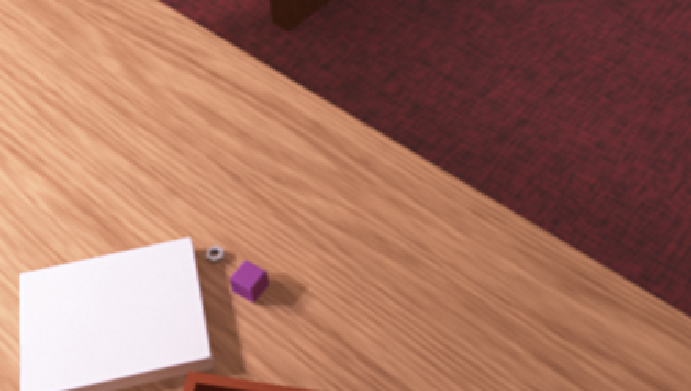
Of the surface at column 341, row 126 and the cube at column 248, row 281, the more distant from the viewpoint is the surface at column 341, row 126.
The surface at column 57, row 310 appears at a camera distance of 88.2 cm.
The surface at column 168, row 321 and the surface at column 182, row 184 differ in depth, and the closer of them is the surface at column 168, row 321.
